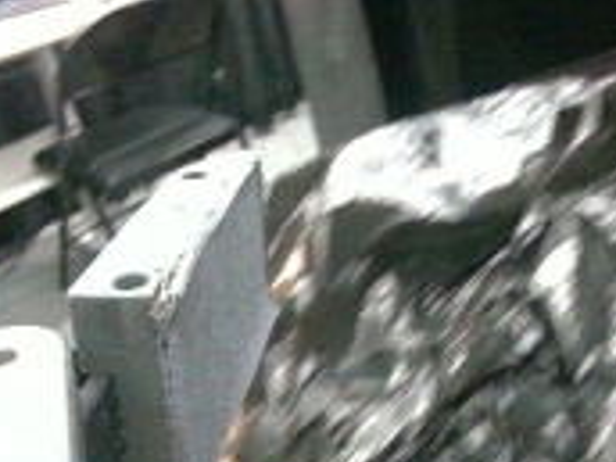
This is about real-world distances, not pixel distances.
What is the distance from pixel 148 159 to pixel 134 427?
1813 mm

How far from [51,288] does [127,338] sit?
223.9 centimetres

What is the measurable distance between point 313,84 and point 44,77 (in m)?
0.777

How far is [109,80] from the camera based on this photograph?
70.15 inches

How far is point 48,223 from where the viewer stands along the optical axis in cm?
243.4

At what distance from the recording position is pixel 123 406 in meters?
0.079

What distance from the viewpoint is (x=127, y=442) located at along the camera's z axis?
8.0 centimetres

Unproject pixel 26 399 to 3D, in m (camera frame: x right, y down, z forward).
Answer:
(-0.023, 0.014, 0.070)

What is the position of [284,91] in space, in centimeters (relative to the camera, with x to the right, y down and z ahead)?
(-7.6, -51.4, 288.1)

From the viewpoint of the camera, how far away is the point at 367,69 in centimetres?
167.0

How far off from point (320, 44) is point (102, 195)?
1.923 feet

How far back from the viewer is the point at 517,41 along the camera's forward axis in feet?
4.597

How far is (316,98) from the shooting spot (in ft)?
5.676

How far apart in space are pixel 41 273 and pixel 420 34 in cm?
131.8

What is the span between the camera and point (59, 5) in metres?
1.872

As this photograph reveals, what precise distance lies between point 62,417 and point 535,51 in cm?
143.1

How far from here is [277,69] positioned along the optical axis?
2815mm

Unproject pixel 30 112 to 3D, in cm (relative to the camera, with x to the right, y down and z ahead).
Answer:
(-73.4, -32.2, 221.2)
